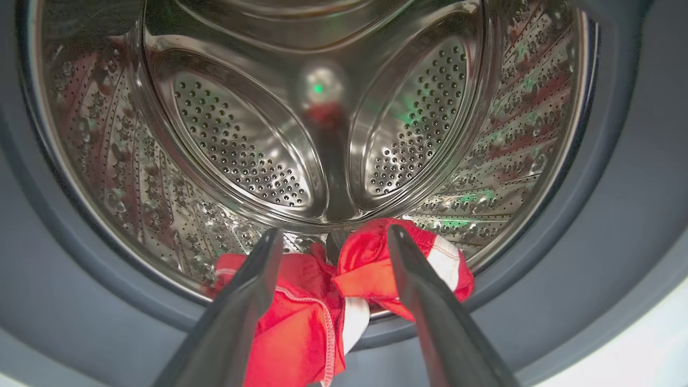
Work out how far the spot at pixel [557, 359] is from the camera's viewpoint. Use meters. Around 0.122 m
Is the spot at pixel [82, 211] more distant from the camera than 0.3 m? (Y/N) N
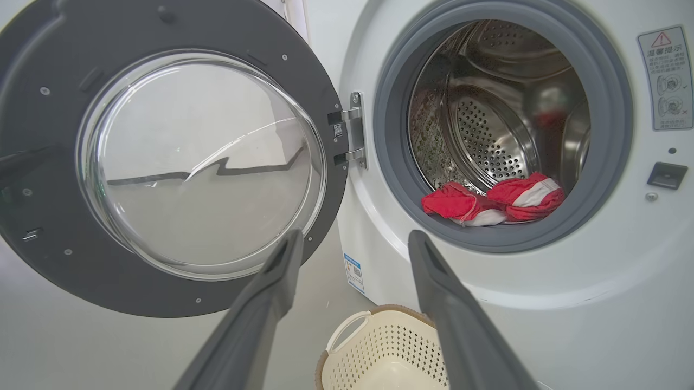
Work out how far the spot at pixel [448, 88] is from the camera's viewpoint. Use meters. Around 0.627 m
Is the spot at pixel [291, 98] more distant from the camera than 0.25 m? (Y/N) Y
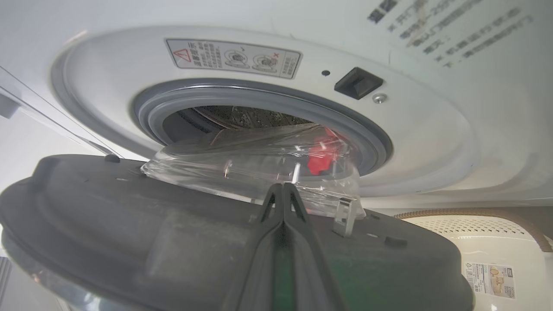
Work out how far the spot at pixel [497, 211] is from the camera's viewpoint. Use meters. Around 0.302 m
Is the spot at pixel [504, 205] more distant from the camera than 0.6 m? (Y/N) N
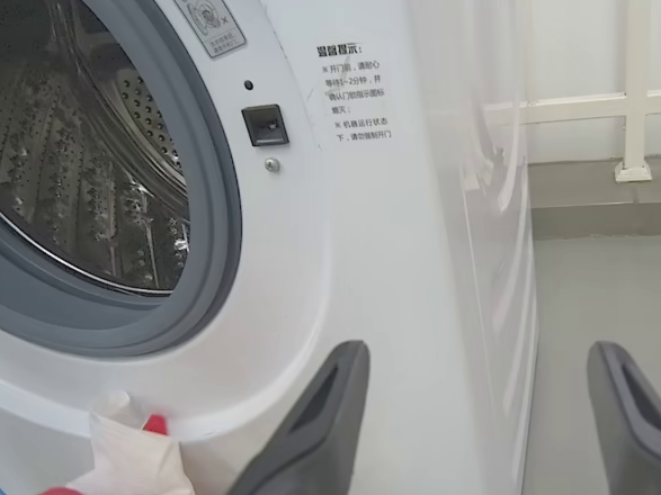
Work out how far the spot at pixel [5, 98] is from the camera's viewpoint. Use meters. Around 0.607 m
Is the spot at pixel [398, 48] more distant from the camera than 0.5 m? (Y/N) N
